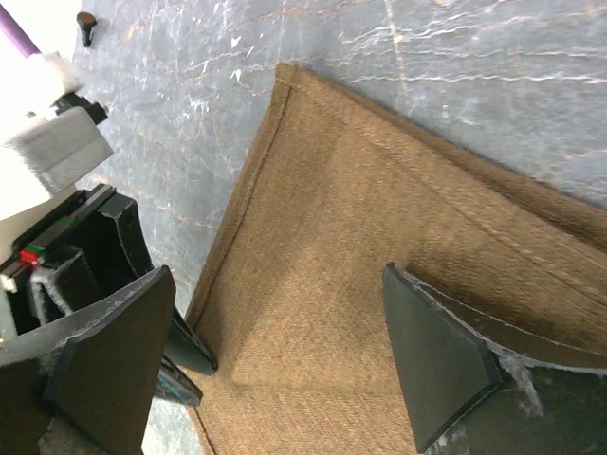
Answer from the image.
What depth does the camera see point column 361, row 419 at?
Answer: Around 17.9 centimeters.
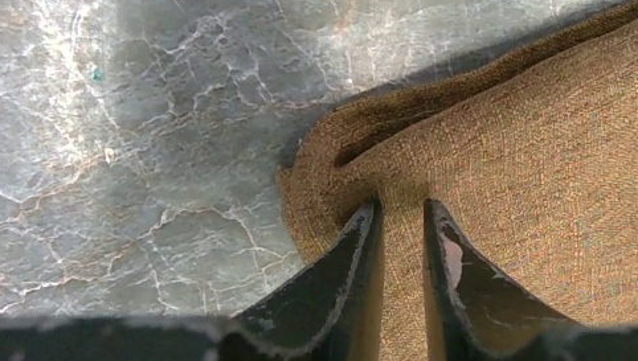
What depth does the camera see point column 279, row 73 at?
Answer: Around 13.6 centimeters.
